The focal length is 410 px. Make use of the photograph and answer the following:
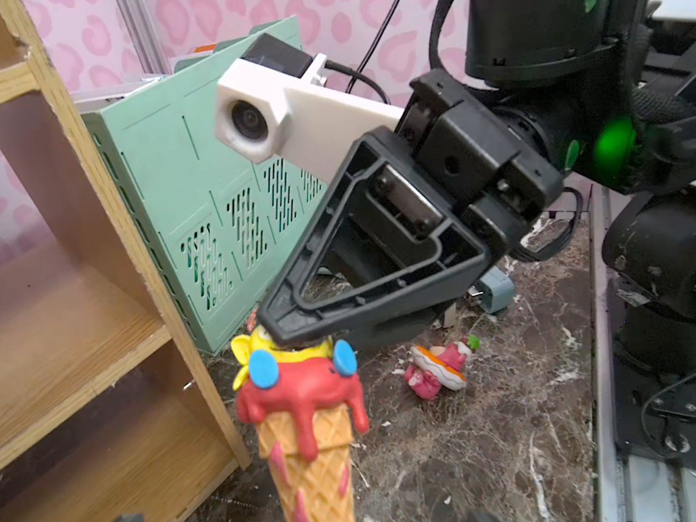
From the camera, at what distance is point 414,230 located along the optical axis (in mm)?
162

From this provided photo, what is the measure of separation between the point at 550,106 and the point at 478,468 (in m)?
0.261

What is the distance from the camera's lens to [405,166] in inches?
6.45

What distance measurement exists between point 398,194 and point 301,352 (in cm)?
6.8

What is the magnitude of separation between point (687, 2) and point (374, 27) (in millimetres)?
467

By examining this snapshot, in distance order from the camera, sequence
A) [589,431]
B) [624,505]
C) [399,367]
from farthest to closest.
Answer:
[399,367], [589,431], [624,505]

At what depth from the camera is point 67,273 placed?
1.138 ft

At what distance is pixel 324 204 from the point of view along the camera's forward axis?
155 mm

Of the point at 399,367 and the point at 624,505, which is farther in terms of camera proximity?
the point at 399,367

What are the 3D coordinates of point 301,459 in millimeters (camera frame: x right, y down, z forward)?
(-14, 55, 116)

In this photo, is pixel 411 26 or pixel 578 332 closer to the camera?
pixel 578 332

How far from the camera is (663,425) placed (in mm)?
339

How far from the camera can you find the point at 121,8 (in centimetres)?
72.5

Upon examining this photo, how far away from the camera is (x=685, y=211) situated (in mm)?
309

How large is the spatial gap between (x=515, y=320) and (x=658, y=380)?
0.128m

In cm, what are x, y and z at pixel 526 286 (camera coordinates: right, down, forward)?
(20.2, 3.0, 50.3)

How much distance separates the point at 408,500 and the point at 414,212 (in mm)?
255

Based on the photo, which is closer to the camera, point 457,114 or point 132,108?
point 457,114

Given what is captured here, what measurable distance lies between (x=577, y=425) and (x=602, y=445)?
0.022 metres

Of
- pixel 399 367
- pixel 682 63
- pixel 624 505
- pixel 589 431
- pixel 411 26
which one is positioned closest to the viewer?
pixel 682 63

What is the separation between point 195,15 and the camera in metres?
0.731

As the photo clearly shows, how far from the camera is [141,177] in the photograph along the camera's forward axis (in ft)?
1.209

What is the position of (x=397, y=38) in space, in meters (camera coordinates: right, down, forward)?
(0.067, -0.300, 0.645)
